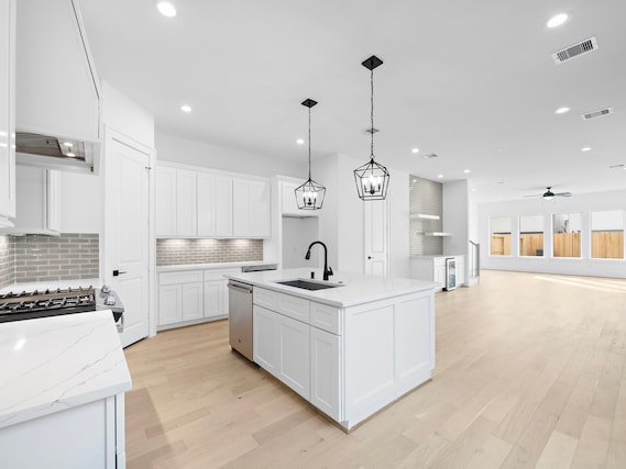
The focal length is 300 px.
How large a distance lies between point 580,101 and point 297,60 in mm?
3299

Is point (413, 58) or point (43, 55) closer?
point (43, 55)

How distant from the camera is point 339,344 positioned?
1971 mm

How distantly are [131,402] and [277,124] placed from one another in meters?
3.53

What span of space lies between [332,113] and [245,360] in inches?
123

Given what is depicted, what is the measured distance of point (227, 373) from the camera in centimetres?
290

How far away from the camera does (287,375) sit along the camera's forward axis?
8.13 ft

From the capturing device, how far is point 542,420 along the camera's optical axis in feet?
7.04

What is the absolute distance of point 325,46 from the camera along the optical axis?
2.51m

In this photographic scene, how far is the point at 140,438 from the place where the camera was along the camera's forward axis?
198 cm

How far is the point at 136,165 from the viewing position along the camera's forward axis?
370cm

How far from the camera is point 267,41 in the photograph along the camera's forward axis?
2.46 metres

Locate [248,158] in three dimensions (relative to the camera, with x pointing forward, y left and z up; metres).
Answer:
(5.48, 1.19, 1.39)

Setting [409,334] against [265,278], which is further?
[265,278]

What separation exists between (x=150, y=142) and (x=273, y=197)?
207cm

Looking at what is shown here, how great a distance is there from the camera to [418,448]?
187cm

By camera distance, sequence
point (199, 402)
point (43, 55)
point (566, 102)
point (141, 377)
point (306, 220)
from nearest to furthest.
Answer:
point (43, 55)
point (199, 402)
point (141, 377)
point (566, 102)
point (306, 220)

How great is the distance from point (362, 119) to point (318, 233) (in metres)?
2.40

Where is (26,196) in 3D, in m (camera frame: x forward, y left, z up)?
(2.14, 2.04, 0.27)

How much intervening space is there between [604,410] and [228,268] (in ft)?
14.5

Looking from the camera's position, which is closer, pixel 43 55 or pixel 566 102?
pixel 43 55

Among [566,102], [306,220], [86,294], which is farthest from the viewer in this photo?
[306,220]

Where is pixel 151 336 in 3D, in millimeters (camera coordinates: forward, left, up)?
(3919, 2110, -1336)
